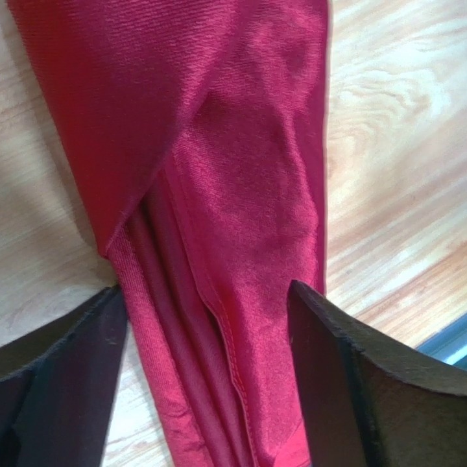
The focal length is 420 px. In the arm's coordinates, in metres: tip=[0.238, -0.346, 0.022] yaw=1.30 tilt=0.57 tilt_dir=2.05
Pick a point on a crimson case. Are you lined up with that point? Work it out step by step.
Crimson case: at (227, 146)
Where the gripper would land: (195, 275)
Error right in the image ≈ 0.013 m
Error up in the image ≈ 0.047 m
Image right, in the arm's axes = (cos(yaw), sin(yaw)) = (cos(1.30), sin(1.30)) = (0.267, 0.964)
Image up, in the arm's axes = (-sin(yaw), cos(yaw)) = (-0.964, 0.267)
Move = error right * image right + error up * image up = 0.013 * (0.267, 0.964) + 0.047 * (-0.964, 0.267) = (-0.042, 0.025) m
New position = tip + move = (0.238, -0.346) + (-0.042, 0.025) = (0.196, -0.321) m
Distance to move = sqrt((-0.042)^2 + 0.025^2) = 0.049 m
Lined up (within 0.02 m)? 0.049 >= 0.02, so no
